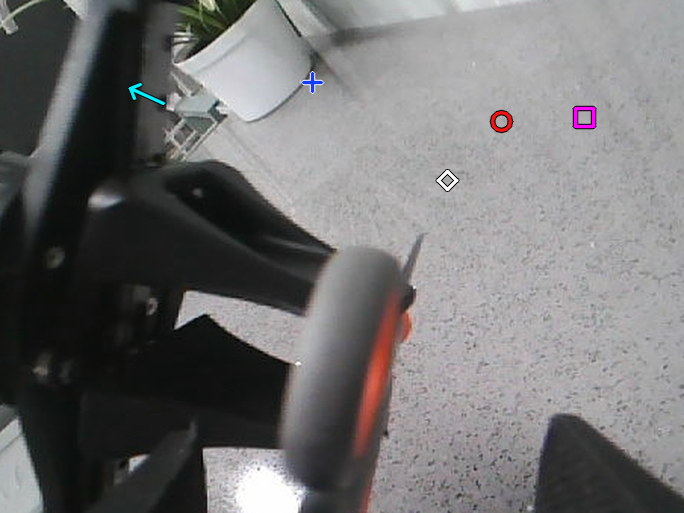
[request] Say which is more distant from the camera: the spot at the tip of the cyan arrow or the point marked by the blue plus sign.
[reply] The point marked by the blue plus sign
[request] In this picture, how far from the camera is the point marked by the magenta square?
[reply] 23.2in
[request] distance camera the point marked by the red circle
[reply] 26.3in
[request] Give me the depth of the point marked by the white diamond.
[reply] 25.8in
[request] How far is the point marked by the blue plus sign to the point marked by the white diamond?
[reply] 19.8in
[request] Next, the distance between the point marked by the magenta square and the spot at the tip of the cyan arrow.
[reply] 18.5in
